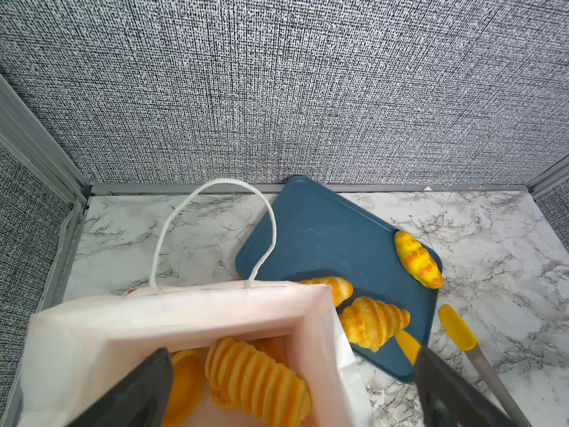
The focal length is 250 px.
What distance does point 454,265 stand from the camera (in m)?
0.531

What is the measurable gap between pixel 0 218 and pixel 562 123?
106.1cm

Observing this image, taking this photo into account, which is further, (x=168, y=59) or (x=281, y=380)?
(x=168, y=59)

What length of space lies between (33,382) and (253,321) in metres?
0.180

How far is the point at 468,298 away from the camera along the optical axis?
0.501 metres

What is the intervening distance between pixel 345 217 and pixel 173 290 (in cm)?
41.6

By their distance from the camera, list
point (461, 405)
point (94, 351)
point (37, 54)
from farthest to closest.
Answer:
point (37, 54) > point (94, 351) > point (461, 405)

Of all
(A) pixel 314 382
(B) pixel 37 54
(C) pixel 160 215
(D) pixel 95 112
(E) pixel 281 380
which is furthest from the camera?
(C) pixel 160 215

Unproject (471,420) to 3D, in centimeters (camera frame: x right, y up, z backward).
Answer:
(4.9, -5.1, -6.3)

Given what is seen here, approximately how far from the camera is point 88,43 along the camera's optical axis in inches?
12.81

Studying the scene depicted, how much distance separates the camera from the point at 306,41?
0.352 metres

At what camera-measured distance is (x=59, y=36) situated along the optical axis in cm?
31.6

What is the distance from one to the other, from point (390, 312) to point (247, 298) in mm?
287

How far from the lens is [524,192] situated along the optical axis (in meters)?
0.675

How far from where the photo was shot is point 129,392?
71 millimetres

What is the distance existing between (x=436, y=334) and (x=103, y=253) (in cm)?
61.9

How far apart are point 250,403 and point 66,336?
0.677 ft

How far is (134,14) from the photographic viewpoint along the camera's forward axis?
307 mm

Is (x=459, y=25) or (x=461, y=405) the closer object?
(x=461, y=405)

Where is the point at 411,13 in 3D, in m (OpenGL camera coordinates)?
(0.174, 0.257, -0.340)

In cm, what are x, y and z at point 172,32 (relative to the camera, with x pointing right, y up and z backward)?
(-14.6, 22.2, -32.6)

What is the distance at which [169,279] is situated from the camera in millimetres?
425

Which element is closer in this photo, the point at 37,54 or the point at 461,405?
the point at 461,405
